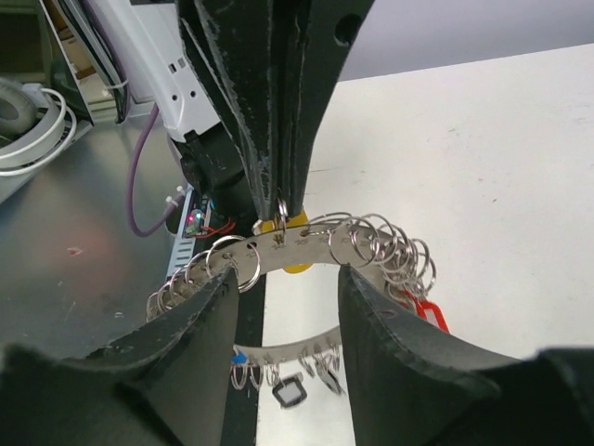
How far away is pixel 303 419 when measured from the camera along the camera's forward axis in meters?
0.36

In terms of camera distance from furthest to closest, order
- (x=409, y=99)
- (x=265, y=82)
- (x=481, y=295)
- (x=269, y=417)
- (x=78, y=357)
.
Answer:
(x=409, y=99)
(x=78, y=357)
(x=481, y=295)
(x=269, y=417)
(x=265, y=82)

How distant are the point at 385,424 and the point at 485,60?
2.326 ft

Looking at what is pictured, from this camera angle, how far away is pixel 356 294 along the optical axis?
11.2cm

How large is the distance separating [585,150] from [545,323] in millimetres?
252

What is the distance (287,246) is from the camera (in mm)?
167

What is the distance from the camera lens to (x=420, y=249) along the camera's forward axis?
45.1 cm

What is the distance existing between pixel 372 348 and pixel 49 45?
0.81 meters

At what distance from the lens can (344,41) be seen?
11.4 centimetres

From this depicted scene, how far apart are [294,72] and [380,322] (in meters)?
0.07

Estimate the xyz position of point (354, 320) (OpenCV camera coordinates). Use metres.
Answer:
(0.015, 0.026, 0.106)

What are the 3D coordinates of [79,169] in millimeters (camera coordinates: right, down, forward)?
(-363, -89, 659)

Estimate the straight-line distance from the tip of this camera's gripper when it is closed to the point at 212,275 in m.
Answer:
0.04

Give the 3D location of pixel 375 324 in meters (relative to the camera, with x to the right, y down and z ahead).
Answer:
(0.018, 0.023, 0.090)

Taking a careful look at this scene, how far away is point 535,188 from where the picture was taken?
1.565 ft

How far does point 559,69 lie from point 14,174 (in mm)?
863

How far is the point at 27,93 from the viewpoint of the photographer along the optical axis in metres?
0.70

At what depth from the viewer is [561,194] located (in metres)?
0.47

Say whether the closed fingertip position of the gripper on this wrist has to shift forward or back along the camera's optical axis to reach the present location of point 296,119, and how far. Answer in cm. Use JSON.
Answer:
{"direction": "back", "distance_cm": 2.2}

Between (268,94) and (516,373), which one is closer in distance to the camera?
(516,373)

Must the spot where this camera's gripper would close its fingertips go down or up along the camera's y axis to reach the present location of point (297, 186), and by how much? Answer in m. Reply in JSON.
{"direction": "up", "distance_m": 0.033}

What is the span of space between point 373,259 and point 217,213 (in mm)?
365

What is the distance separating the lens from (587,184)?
467 millimetres

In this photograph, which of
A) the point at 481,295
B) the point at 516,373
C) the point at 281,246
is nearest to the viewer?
the point at 516,373

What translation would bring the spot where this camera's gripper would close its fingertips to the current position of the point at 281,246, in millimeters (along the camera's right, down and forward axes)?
(-3, -9, 18)

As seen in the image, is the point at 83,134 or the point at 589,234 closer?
the point at 589,234

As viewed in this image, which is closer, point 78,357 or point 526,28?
point 78,357
